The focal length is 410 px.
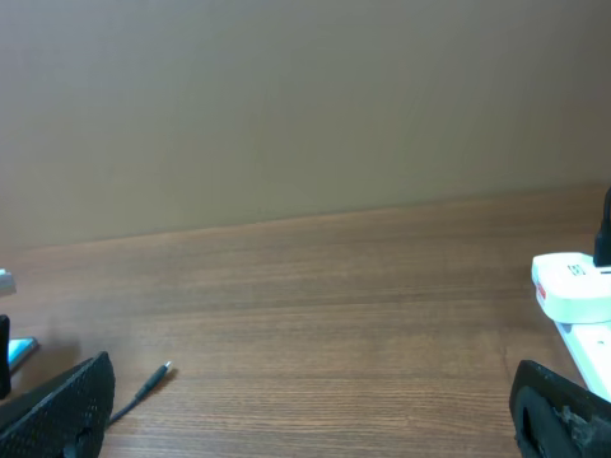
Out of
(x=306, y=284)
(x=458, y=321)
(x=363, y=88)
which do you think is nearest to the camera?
(x=458, y=321)

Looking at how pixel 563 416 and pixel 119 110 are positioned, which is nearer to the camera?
pixel 563 416

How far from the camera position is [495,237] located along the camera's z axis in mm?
480

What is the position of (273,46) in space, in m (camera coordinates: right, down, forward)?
(-0.042, -0.240, 0.540)

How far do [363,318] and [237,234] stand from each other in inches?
11.81

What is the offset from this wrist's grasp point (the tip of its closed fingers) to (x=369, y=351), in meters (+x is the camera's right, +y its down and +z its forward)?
(0.054, 0.072, 0.261)

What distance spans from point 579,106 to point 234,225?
51.1 cm

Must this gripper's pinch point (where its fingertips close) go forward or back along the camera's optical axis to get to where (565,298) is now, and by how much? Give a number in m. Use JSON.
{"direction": "forward", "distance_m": 0.204}

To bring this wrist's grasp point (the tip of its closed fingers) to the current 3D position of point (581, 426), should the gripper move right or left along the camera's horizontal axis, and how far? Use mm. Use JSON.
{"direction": "right", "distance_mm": 46}

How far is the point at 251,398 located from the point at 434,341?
0.16 meters

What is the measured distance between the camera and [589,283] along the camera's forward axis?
293mm

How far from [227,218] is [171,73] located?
0.23 meters

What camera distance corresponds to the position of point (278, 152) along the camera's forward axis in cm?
60.8

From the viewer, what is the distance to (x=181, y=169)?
648 mm

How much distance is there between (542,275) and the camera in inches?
13.06

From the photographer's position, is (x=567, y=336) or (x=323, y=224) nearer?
(x=567, y=336)

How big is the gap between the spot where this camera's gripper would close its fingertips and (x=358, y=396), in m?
0.24

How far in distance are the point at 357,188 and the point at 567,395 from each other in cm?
54.7

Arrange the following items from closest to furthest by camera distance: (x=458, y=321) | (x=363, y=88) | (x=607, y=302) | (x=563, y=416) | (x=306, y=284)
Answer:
(x=563, y=416) < (x=607, y=302) < (x=458, y=321) < (x=306, y=284) < (x=363, y=88)

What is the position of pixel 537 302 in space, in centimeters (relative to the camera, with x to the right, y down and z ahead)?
(21.0, 6.6, 36.8)

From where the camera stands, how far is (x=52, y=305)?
55.0 centimetres

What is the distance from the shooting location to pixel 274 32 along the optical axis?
0.53m

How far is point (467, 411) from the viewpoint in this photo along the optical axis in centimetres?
28.5

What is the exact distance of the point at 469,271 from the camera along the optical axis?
16.99 inches

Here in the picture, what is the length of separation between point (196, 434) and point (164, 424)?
0.03 m

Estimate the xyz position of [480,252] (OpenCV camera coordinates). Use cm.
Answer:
(19.6, 2.6, 45.7)
